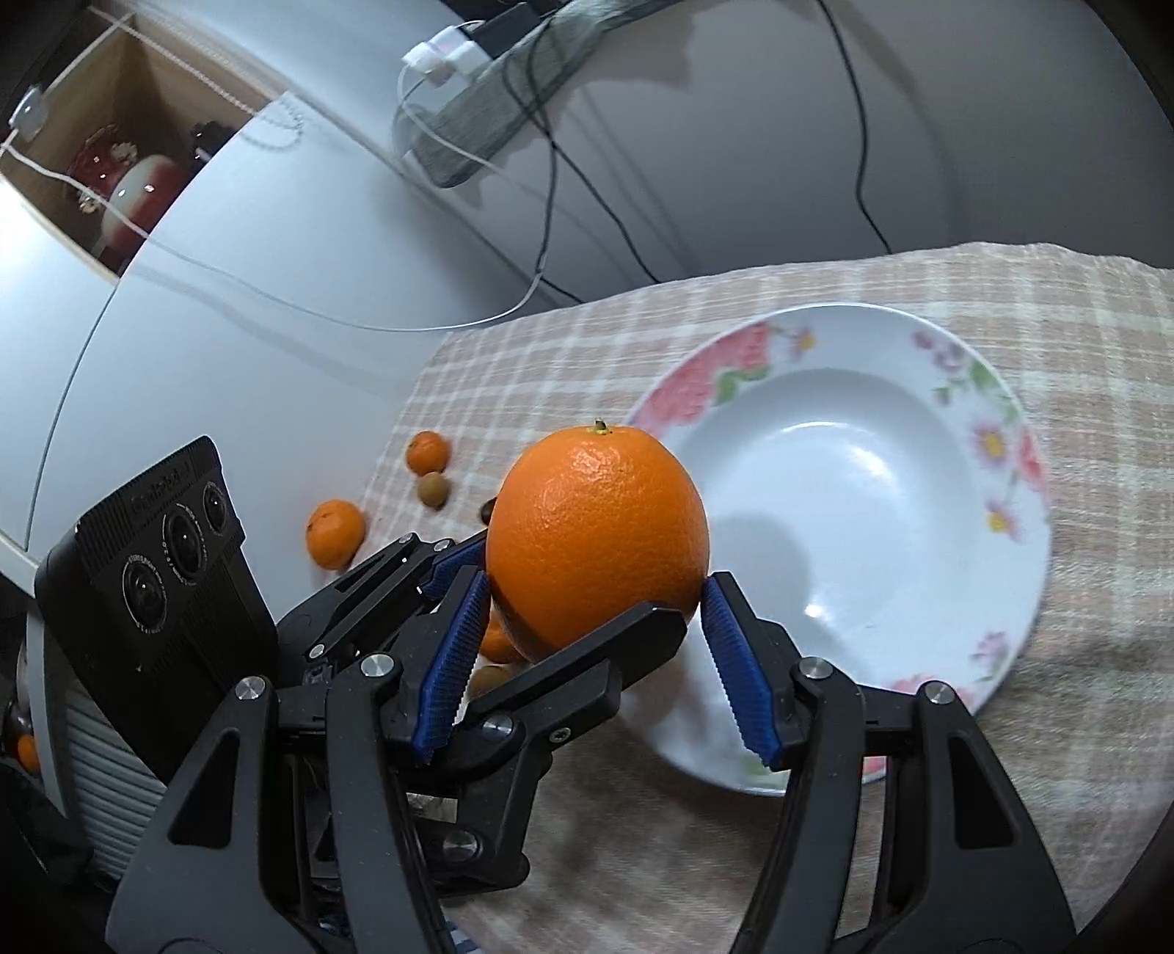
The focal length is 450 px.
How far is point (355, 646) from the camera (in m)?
0.131
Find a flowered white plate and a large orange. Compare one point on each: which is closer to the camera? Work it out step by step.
Flowered white plate: at (862, 461), depth ≈ 15.1 cm
Large orange: at (596, 525), depth ≈ 10.4 cm
Compare the depths: 10.4 < 15.1
Closer: large orange
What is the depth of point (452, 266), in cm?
53.4
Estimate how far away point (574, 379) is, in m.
0.303
